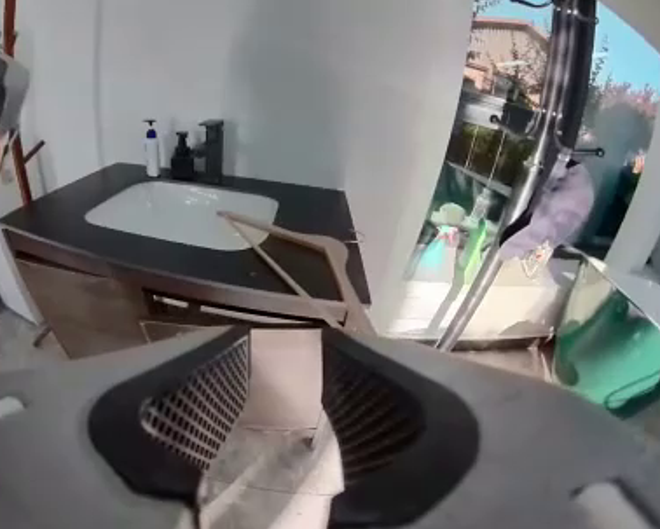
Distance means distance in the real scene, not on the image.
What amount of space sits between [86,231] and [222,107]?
0.497m

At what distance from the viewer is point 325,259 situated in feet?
1.573

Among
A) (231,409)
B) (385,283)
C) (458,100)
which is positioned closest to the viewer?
(231,409)

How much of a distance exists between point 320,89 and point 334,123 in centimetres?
10.2

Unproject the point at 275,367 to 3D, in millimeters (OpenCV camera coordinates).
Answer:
(-101, 203, 512)

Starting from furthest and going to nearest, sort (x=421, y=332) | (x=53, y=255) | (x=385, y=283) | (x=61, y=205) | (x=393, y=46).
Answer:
1. (x=421, y=332)
2. (x=385, y=283)
3. (x=393, y=46)
4. (x=61, y=205)
5. (x=53, y=255)

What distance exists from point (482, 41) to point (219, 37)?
1.062 meters

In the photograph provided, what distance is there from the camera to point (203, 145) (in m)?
0.622

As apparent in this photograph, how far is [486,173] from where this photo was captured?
1.186m

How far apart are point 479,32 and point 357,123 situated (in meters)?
0.792

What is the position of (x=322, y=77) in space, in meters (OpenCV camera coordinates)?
(-0.005, -0.495, 0.593)

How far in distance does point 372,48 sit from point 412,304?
92.9 centimetres

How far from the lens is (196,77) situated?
55.9cm

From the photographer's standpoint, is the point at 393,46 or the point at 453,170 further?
the point at 453,170

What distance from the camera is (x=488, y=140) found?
106.0 cm

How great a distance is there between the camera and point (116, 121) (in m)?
0.603

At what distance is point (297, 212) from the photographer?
0.624m

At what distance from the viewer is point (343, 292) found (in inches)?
16.22

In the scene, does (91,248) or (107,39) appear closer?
(91,248)

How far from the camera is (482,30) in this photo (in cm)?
77.7

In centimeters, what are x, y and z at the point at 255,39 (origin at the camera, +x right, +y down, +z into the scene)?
(-18.1, -59.3, 51.5)

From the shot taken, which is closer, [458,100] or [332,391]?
[332,391]

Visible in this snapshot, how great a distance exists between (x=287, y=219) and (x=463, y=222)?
1.169 metres
